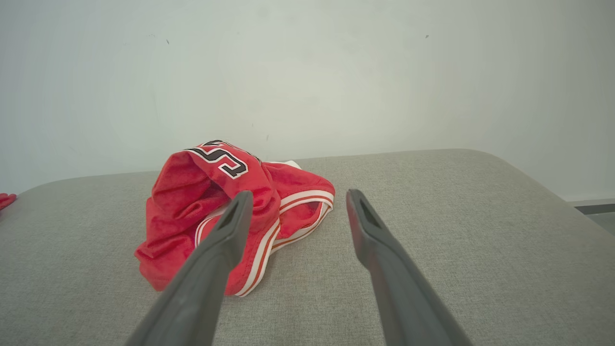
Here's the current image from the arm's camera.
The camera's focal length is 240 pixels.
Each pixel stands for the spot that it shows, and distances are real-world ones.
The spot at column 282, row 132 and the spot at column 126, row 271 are 46 cm apart.
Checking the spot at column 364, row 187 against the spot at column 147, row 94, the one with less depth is the spot at column 364, row 187.
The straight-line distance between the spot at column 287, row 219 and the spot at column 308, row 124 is 39 cm.
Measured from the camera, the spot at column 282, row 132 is 62 cm away.
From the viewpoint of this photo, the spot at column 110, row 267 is 26 cm away.
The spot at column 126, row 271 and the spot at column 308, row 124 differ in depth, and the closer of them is the spot at column 126, row 271.
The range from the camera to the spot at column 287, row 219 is 27 cm.
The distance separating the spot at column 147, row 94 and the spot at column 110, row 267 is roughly 49 cm.
